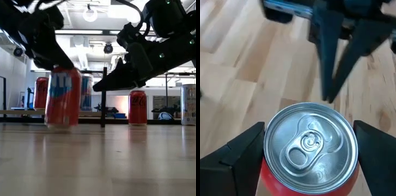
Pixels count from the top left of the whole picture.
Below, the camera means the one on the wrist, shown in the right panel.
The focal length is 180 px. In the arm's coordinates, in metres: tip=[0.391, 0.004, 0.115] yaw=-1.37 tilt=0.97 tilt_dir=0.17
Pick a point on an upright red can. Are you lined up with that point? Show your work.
Upright red can: at (309, 147)
Spot straight below the gripper: (309, 130)
Gap right in the picture: about -0.001 m
Gap up in the picture: about -0.012 m
Picture right, in the arm's axes = (cos(yaw), sin(yaw)) = (cos(-1.37), sin(-1.37)) = (0.199, -0.980)
Picture up, in the arm's axes = (-sin(yaw), cos(yaw)) = (0.980, 0.199)
Move = gap right * picture right + gap up * picture up = -0.001 * (0.199, -0.980) + (-0.012) * (0.980, 0.199) = (-0.012, -0.001) m
Goal = tip + move = (0.391, 0.004) + (-0.012, -0.001) = (0.379, 0.003) m
Length of the move = sqrt((-0.012)^2 + (-0.001)^2) = 0.012 m
Lined up (within 0.02 m)? 0.012 < 0.02, so yes
